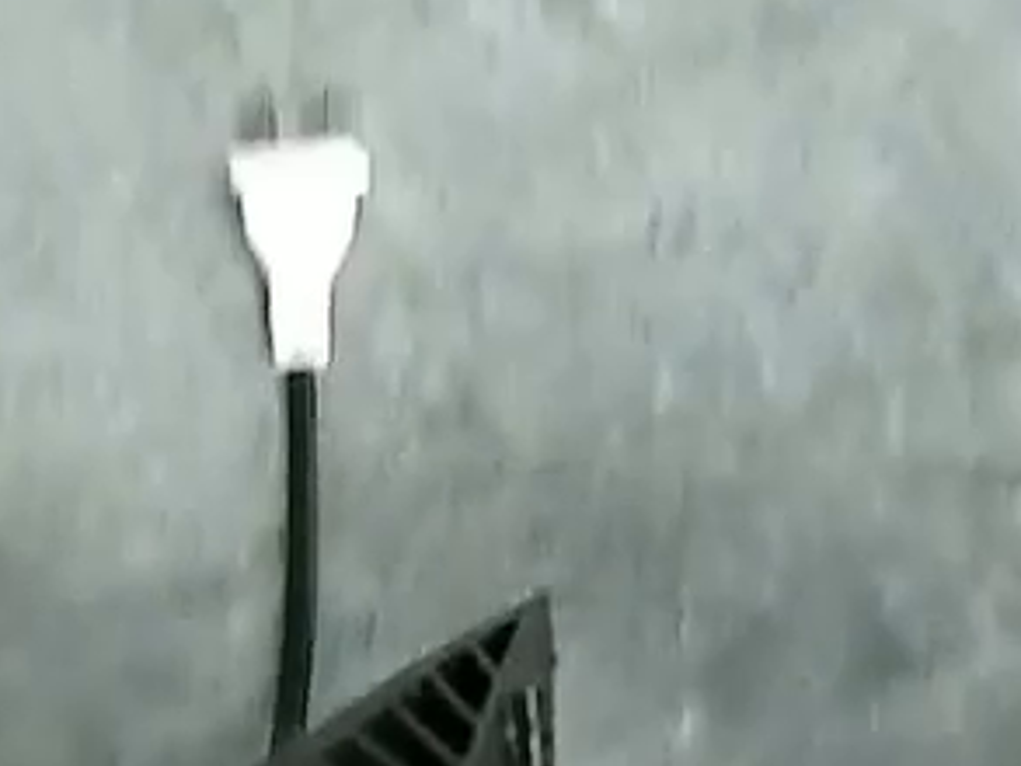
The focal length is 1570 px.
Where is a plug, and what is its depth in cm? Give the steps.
Pixel: (301, 182)
Edge pixels: (245, 233), (353, 233)
Size in the image = 353 - 245 = 108 px
True size: about 1.9 cm
Distance = focal length * true size / size in the image = 1570 * 1.9 / 108 = 27.6 cm
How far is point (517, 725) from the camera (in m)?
0.125
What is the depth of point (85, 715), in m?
0.269
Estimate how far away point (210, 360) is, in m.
0.286
